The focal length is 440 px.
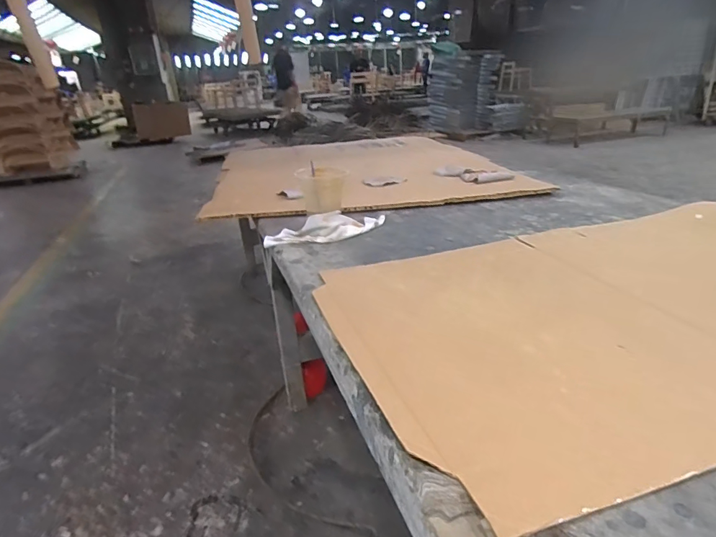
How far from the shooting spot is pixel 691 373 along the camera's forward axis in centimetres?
47.5

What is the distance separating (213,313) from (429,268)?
1411mm

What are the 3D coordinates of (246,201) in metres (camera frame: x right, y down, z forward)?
(-0.311, -0.187, 1.230)

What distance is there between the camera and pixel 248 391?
1.483 m

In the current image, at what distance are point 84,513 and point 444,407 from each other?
1.091 m

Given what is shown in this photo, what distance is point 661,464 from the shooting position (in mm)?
367

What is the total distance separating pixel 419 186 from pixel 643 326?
82.9 centimetres

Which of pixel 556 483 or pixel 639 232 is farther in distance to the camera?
pixel 639 232

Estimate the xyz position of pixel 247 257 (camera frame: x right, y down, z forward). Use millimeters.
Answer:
(-538, -56, 2164)

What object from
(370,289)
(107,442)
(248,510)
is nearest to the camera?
(370,289)

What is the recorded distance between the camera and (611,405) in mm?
441

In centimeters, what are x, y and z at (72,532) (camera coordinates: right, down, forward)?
(-66.3, 61.5, 103.1)

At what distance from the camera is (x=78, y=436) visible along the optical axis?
133.0cm

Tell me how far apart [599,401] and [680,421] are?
67 mm

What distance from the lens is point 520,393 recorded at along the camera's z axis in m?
0.468

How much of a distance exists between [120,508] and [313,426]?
20.25 inches

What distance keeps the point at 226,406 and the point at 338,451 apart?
435 mm

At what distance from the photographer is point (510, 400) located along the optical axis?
18.00 inches

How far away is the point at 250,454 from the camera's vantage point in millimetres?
1227

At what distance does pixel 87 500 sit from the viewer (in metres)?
1.113

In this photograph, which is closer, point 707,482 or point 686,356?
point 707,482

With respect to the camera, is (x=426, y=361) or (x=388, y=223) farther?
(x=388, y=223)

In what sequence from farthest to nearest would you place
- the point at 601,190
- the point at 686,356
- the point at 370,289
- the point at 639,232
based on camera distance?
1. the point at 601,190
2. the point at 639,232
3. the point at 370,289
4. the point at 686,356
